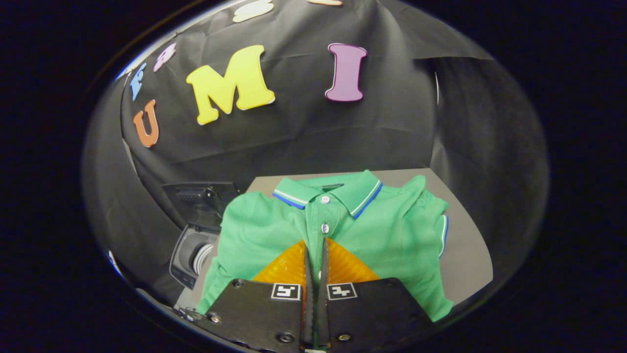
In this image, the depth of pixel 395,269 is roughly 11.0 cm.
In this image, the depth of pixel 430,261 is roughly 10.6 cm.
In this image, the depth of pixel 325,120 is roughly 58.0 cm.
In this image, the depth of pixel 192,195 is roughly 33.6 cm.
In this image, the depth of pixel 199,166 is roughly 66.4 cm.
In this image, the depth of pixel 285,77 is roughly 44.9 cm.
